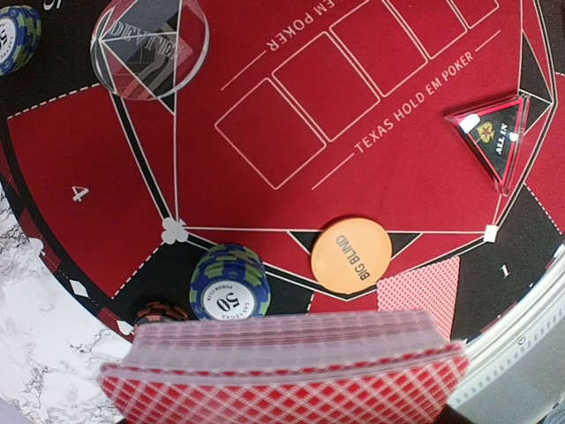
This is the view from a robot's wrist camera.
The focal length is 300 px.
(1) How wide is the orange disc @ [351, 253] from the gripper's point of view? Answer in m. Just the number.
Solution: 0.049
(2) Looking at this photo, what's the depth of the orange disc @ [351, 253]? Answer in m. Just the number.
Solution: 0.166
